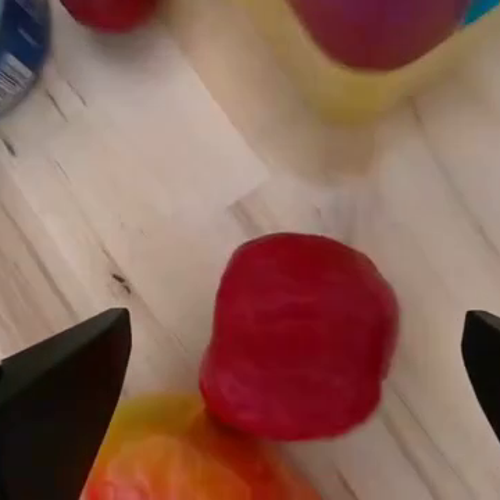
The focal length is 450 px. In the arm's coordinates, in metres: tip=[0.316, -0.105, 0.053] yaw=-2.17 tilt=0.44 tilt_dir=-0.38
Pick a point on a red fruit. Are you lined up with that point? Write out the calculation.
Red fruit: pixel (296, 365)
Spot straight below the gripper: (298, 325)
Gap right in the picture ~ -0.001 m
Gap up in the picture ~ -0.011 m
Picture right, in the arm's axes = (cos(yaw), sin(yaw)) = (cos(-2.17), sin(-2.17)) = (-0.564, -0.826)
Picture up, in the arm's axes = (-sin(yaw), cos(yaw)) = (0.826, -0.564)
Move = gap right * picture right + gap up * picture up = -0.001 * (-0.564, -0.826) + (-0.011) * (0.826, -0.564) = (-0.009, 0.007) m
Target = tip + move = (0.316, -0.105) + (-0.009, 0.007) = (0.307, -0.098) m
Length of the move = sqrt((-0.009)**2 + 0.007**2) = 0.011 m
Lined up (within 0.02 m)? 0.011 < 0.02, so yes
